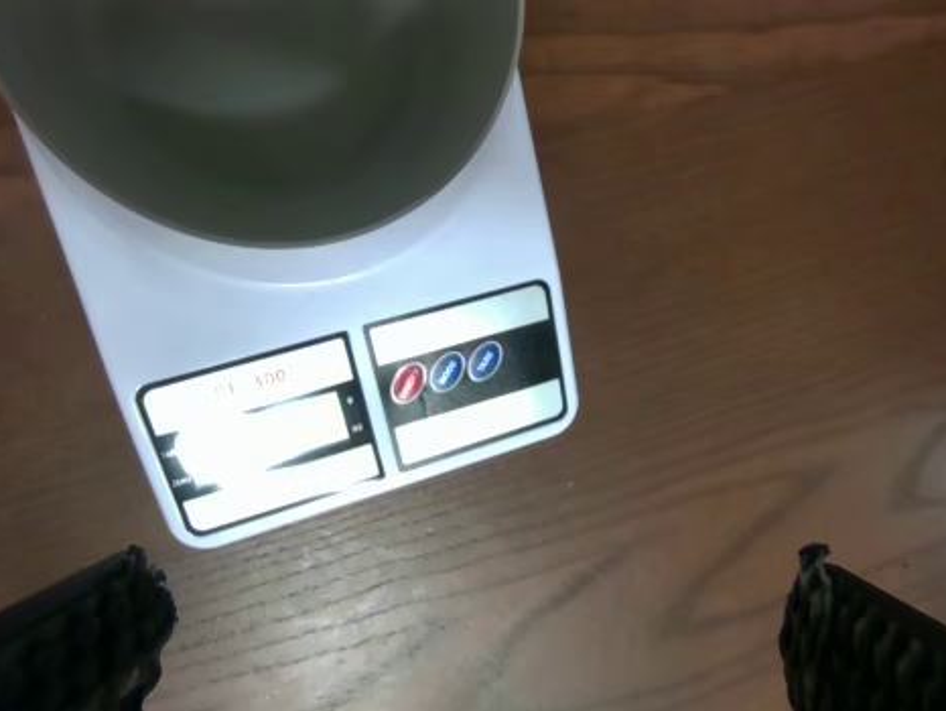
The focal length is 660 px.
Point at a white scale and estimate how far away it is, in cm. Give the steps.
Position in the image: (335, 368)
Edges: (97, 341), (553, 250)
Span in the image = sqrt((553 - 97)^2 + (341 - 250)^2) = 465 px
Physical span: about 15.0 cm
Depth = focal length * physical span / span in the image = 660 * 15.0 / 465 = 21.3 cm
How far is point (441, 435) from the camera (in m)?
0.24
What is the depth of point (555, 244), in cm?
26.0
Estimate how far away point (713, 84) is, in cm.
27.1
